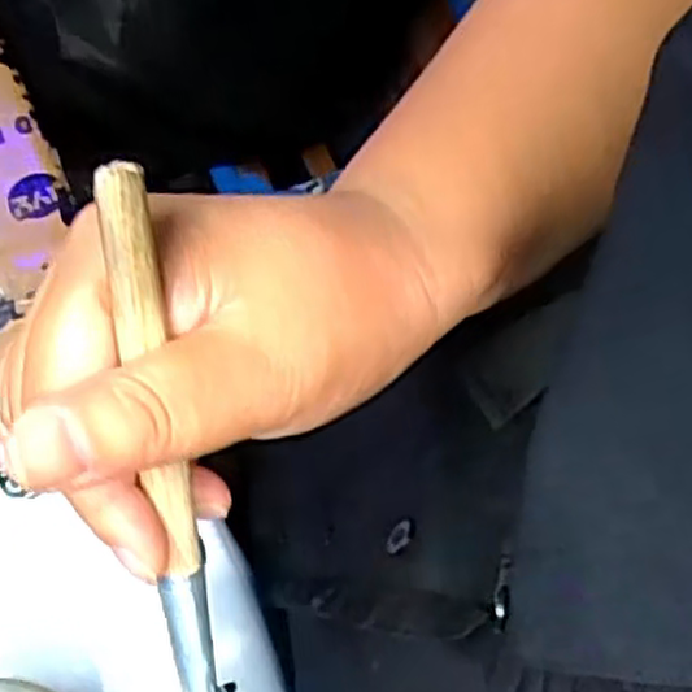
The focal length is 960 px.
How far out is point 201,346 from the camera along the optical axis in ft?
0.646

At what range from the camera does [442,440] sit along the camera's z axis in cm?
29.6

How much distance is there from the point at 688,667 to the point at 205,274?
0.126 metres

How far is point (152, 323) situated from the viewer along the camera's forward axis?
198 millimetres

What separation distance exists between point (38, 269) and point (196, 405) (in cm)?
35.2

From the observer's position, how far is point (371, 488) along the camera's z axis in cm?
31.0

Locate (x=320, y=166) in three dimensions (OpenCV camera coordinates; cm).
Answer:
(-2.4, -14.7, 82.7)

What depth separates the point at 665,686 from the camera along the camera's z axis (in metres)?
0.184

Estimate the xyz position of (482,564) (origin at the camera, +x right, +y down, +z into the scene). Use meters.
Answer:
(0.039, 0.064, 0.278)

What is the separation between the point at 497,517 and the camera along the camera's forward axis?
0.925 ft

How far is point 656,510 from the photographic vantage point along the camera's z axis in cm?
20.6

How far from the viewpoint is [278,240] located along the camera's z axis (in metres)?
0.217

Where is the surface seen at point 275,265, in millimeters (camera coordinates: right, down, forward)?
(-16, -17, 213)

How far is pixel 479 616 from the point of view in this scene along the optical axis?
10.58 inches
